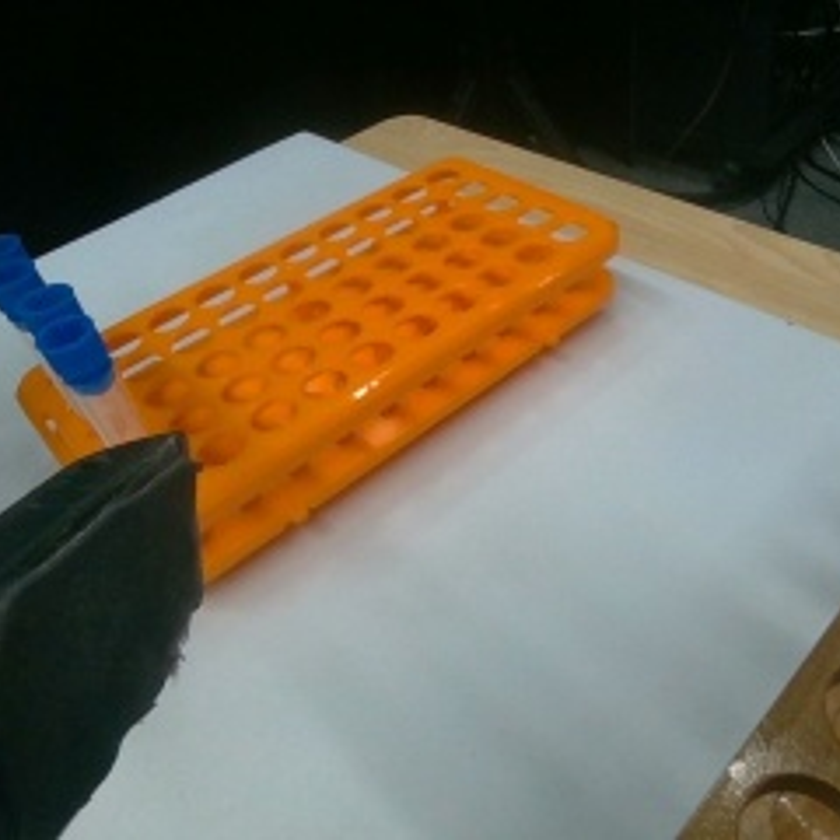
1. Please give distance of the blue cap at (71, 341) from the orange rack at (334, 341). A rough figure will do.
11cm or so.
2. The blue cap at (71, 341) — real length? A rough figure will do.
Somewhere around 2cm.
3. What is the distance between the camera and the orange rack? A rough figure will do.
It's roughly 31cm from the lens.
